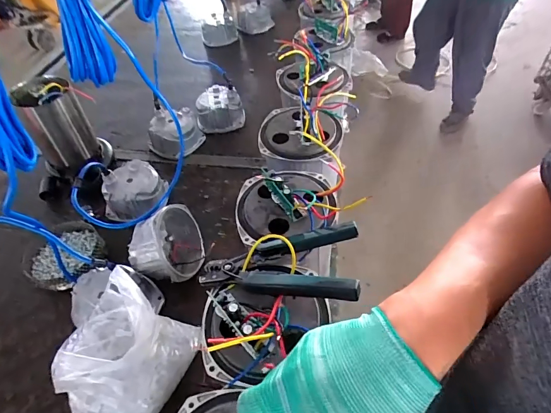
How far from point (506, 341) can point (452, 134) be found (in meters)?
2.130

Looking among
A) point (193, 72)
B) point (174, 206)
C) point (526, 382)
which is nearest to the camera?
point (526, 382)

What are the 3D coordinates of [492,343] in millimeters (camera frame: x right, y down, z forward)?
(153, 97, 252)

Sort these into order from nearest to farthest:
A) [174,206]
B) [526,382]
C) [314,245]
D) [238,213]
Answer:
[526,382] → [314,245] → [238,213] → [174,206]

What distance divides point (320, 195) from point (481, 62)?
190.7cm

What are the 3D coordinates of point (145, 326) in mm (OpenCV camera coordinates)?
(-166, 153, 454)

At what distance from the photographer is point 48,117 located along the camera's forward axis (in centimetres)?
77.9

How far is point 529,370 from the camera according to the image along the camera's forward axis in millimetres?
214

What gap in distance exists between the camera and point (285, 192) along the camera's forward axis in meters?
0.447

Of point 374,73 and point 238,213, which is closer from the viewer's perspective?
point 238,213

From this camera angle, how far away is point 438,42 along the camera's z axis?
7.124 feet

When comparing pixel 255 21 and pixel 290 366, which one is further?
pixel 255 21

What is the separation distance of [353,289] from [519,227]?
145mm

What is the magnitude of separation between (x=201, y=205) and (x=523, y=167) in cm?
210.1

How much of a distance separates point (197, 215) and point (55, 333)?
330 millimetres

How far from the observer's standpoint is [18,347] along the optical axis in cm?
61.8

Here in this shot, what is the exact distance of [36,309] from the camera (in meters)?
0.664

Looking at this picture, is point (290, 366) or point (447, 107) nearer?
point (290, 366)

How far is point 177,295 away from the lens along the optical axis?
2.166 ft

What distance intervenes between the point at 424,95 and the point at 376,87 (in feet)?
1.096

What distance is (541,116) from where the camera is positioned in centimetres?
210.0

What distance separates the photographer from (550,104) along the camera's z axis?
208.3 cm

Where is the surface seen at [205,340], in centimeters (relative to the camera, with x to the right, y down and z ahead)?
(-7.2, 13.8, 36.6)
